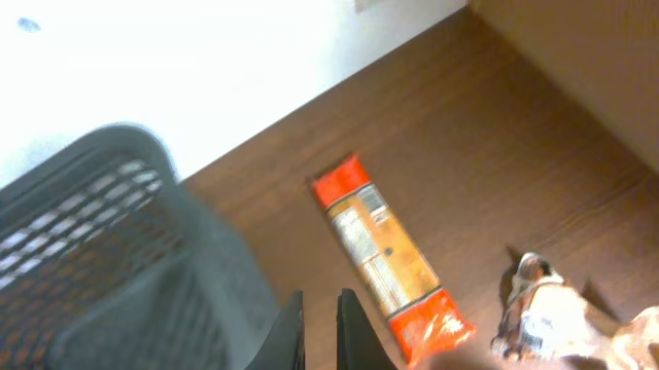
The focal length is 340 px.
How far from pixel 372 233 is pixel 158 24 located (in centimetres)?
37.8

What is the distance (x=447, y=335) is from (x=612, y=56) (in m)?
0.436

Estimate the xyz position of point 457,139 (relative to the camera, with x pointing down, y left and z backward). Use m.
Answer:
(-0.074, -0.215, -0.548)

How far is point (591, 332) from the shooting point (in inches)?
15.46

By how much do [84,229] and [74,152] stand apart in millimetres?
143

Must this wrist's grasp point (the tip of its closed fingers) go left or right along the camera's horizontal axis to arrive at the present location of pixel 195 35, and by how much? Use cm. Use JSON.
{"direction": "left", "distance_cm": 15.9}

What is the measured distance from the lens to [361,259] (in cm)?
48.4

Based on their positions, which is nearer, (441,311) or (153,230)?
(441,311)

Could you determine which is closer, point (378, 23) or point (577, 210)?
point (577, 210)

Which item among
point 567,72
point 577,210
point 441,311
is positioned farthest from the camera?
point 567,72

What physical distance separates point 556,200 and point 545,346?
0.208 meters

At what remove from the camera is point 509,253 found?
0.475 m

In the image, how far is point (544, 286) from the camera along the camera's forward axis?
41.9 centimetres

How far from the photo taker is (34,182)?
0.333 metres

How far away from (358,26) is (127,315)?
0.585m

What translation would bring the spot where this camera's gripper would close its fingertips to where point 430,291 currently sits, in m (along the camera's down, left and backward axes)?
(0.110, -0.141, -0.356)

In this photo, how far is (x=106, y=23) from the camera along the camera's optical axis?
13.49 inches

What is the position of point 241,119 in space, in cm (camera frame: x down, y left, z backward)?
(-11.0, 14.4, -56.8)

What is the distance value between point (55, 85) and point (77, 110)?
0.133 ft

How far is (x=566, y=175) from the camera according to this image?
0.497 m

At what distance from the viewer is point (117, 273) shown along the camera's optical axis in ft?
1.643

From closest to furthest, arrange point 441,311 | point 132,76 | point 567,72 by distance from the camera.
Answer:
point 132,76
point 441,311
point 567,72

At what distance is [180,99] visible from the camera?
46.6cm

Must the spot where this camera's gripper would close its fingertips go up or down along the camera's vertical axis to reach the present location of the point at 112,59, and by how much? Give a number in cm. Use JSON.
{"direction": "up", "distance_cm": 17.7}

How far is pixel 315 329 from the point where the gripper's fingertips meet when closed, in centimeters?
43.0

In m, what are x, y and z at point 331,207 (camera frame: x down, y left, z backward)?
(0.036, -0.007, -0.518)
